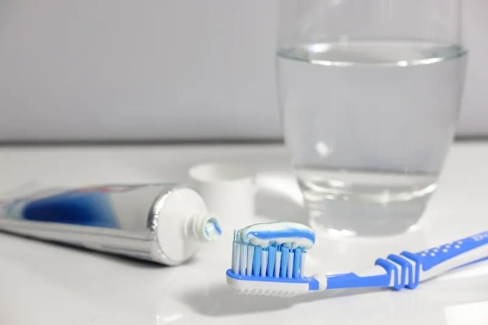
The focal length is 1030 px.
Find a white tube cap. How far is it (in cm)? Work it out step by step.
Pixel: (226, 189)
Opposite edges: (191, 167), (254, 206)
Span in pixels = √((254 − 191)² + (206 − 167)²) = 74 px
Physical span ≈ 2.8 cm
Distance = focal length × physical span / span in pixels = 1030 × 2.8 / 74 = 39.0 cm
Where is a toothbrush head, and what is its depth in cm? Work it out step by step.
Pixel: (271, 260)
Opposite edges: (227, 271), (312, 246)
Span in pixels = √((312 − 227)² + (271 − 246)²) = 89 px
Physical span ≈ 2.7 cm
Distance = focal length × physical span / span in pixels = 1030 × 2.7 / 89 = 31.2 cm
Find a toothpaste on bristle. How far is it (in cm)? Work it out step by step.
Pixel: (279, 235)
Opposite edges: (240, 232), (315, 236)
Span in pixels = √((315 − 240)² + (236 − 232)²) = 75 px
Physical span ≈ 2.3 cm
Distance = focal length × physical span / span in pixels = 1030 × 2.3 / 75 = 31.6 cm
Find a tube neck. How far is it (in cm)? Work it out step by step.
Pixel: (202, 227)
Opposite edges: (185, 223), (221, 232)
Span in pixels = √((221 − 185)² + (232 − 223)²) = 37 px
Physical span ≈ 1.2 cm
Distance = focal length × physical span / span in pixels = 1030 × 1.2 / 37 = 33.4 cm
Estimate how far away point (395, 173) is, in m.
0.386
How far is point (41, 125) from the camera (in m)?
0.504
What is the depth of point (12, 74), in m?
0.494
